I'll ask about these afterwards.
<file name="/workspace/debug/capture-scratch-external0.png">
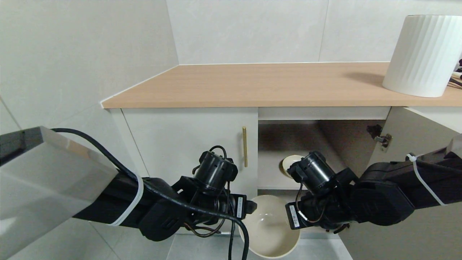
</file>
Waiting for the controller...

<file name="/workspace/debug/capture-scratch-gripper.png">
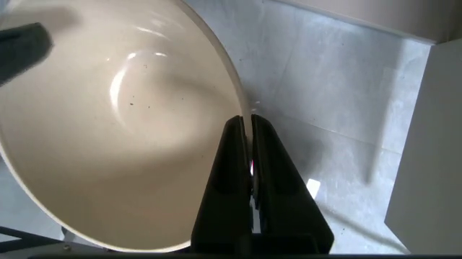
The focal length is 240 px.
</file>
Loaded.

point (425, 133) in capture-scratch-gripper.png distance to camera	443 mm.
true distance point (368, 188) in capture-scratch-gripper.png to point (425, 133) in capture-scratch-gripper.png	254 mm.
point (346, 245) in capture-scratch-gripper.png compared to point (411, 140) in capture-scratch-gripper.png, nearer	Point (411, 140) in capture-scratch-gripper.png.
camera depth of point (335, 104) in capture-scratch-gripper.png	603 mm.
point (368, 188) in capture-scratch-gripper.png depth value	644 mm.
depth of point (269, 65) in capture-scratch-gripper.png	616 mm.
